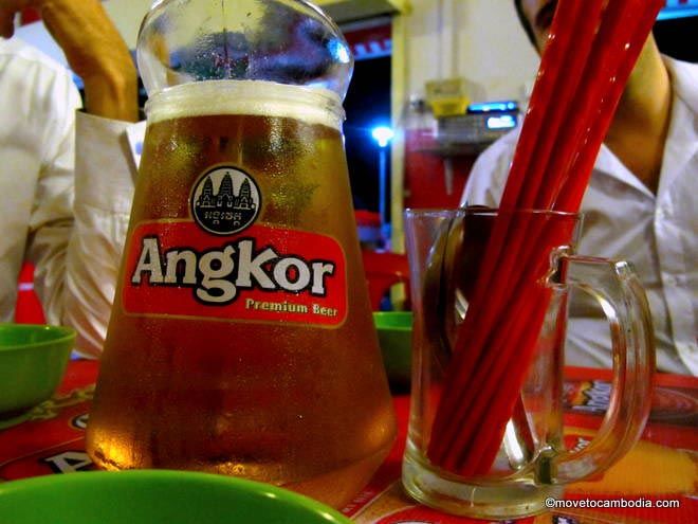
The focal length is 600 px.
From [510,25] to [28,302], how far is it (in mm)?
2557

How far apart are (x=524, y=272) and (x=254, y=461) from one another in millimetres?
170

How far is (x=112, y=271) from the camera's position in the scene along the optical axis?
895 mm

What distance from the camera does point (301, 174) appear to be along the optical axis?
0.32 m

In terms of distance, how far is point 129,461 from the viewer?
0.98ft

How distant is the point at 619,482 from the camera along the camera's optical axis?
383mm

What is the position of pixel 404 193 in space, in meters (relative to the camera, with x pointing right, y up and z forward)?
(0.28, 0.35, 3.04)

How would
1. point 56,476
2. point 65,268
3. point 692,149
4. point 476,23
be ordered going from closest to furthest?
point 56,476
point 65,268
point 692,149
point 476,23

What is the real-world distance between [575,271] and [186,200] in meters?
0.21

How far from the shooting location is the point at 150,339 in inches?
12.0

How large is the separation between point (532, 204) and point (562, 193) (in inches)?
0.8

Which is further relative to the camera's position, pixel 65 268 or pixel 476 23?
pixel 476 23

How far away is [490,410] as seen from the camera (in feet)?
1.07

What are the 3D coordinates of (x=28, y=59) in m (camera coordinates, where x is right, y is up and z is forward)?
(-0.62, 0.39, 1.17)

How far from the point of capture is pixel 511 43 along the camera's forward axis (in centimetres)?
269

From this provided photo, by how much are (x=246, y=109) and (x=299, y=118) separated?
0.03 m

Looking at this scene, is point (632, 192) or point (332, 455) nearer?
point (332, 455)

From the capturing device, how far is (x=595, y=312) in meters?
1.22

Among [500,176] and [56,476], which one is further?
[500,176]

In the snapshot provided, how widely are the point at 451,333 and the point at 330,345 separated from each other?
8 cm

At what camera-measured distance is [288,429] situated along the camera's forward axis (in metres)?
0.29

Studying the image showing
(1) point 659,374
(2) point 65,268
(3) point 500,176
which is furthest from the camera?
(3) point 500,176

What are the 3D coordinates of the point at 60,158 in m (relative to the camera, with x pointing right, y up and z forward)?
(-0.56, 0.20, 1.17)
